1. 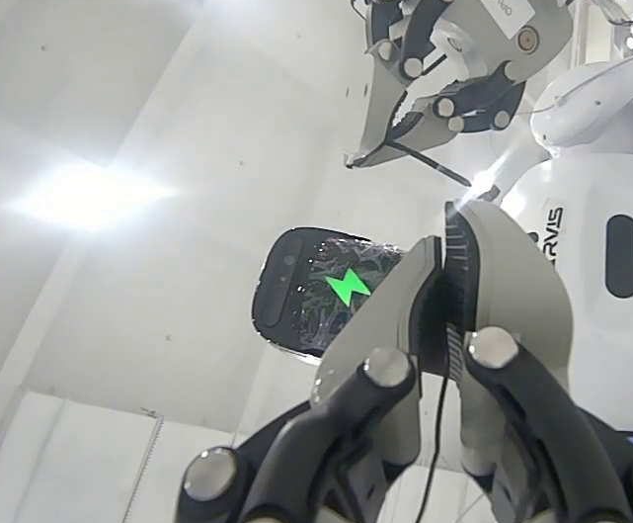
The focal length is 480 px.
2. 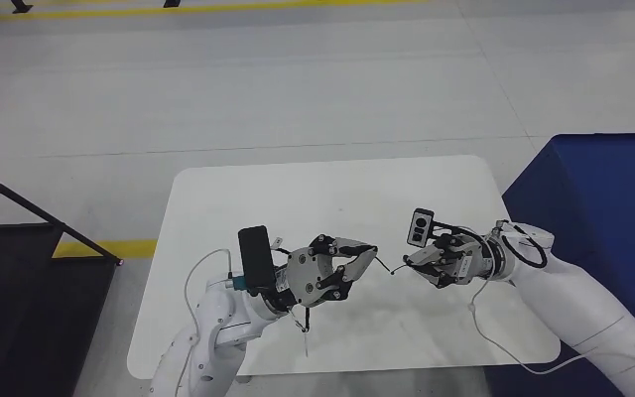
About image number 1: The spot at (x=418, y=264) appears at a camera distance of 11.2 cm.
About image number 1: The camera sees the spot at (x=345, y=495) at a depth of 8.2 cm.
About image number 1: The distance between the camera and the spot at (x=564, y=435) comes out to 6.9 cm.
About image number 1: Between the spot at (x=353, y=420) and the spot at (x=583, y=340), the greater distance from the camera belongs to the spot at (x=583, y=340).
